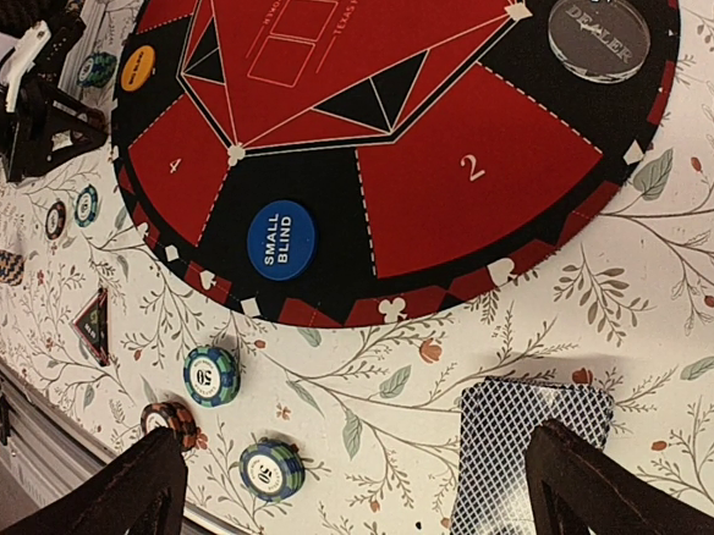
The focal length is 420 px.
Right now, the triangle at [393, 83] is 20.4 cm from the gripper tips.
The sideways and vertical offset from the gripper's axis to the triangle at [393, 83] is 2.5 cm right and 7.1 cm up.
